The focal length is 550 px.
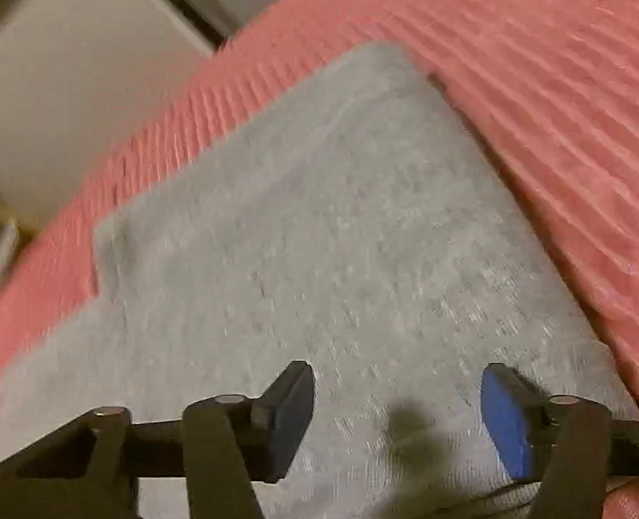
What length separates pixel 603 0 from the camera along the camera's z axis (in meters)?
0.244

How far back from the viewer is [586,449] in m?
0.075

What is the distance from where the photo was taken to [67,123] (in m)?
1.824

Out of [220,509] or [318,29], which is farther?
[318,29]

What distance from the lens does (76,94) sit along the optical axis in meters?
1.775

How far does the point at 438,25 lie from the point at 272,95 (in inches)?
5.69

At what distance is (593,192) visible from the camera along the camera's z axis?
193 millimetres

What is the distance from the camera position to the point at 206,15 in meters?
1.490

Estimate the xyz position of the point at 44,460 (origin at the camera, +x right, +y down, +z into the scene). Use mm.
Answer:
(-46, 32, 80)

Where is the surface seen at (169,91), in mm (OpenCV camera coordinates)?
(-529, -570, 1833)

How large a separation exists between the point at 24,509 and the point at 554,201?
0.200 meters

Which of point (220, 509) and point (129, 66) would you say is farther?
point (129, 66)

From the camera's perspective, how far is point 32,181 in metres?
1.914

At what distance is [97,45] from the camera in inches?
66.67

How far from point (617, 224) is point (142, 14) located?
5.972 ft

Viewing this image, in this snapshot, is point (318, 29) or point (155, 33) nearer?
point (318, 29)

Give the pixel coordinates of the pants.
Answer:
(330, 203)
